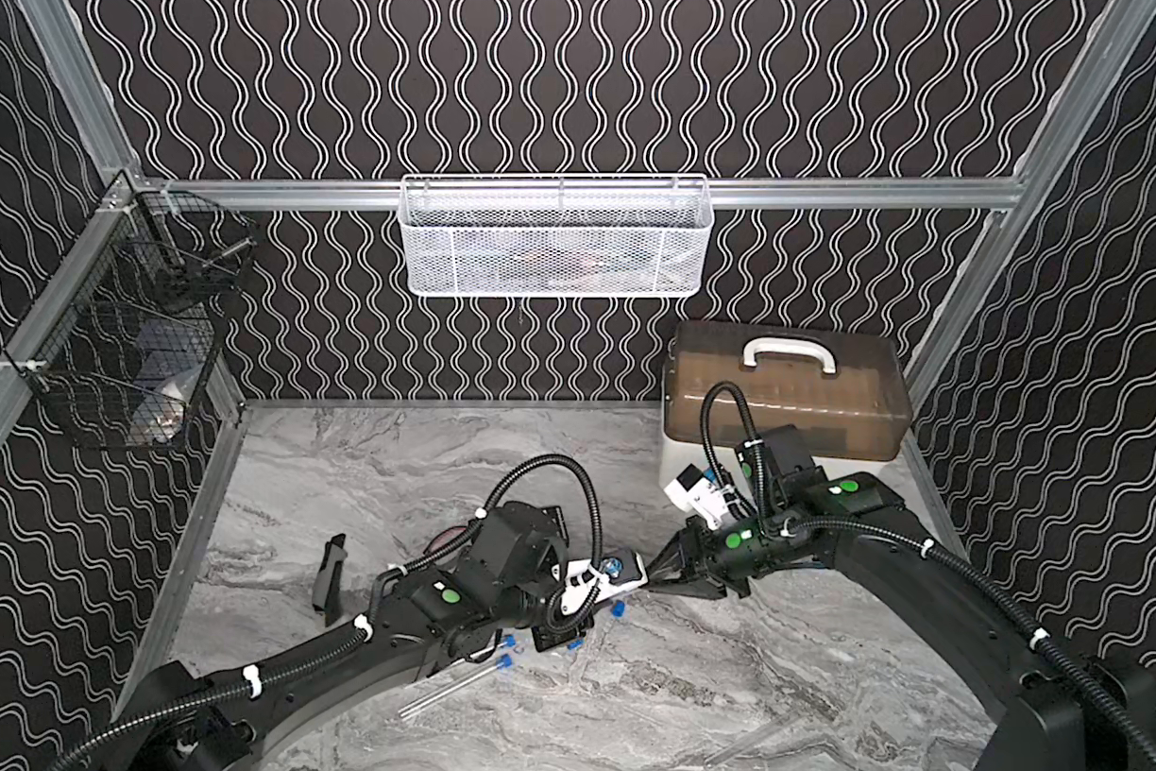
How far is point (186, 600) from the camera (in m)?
1.00
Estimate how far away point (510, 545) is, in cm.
62.1
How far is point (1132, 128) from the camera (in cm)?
79.5
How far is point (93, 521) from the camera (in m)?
0.88
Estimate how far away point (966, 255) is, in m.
1.04
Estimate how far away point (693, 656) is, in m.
0.94
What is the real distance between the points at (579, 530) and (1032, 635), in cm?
65.3
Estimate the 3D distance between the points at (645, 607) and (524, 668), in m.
0.19
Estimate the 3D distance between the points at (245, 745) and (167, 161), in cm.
83.2
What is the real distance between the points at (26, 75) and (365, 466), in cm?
63.3
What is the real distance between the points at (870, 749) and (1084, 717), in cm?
41.7
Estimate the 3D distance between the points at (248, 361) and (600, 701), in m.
0.81
